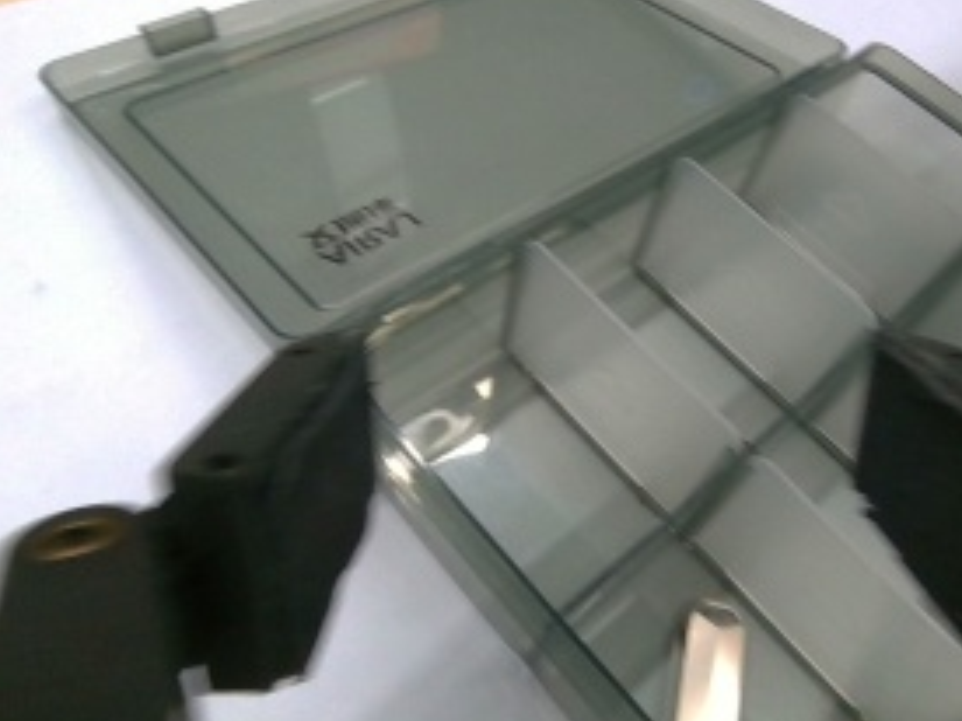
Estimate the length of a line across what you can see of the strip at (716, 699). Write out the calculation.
True size ≈ 1.3 cm
Endpoints: (676, 696), (739, 701)
Size in pixels = √((739 - 676)² + (701 - 696)²) = 63 px
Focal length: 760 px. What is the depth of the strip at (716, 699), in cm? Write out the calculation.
Depth = focal length × true size / size in pixels = 760 × 1.3 / 63 = 15.7 cm
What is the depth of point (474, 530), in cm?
12.5
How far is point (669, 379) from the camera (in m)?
0.147
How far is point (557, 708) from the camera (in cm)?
15.2
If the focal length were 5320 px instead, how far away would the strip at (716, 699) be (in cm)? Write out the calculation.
Depth = focal length × true size / size in pixels = 5320 × 1.3 / 63 = 109.8 cm
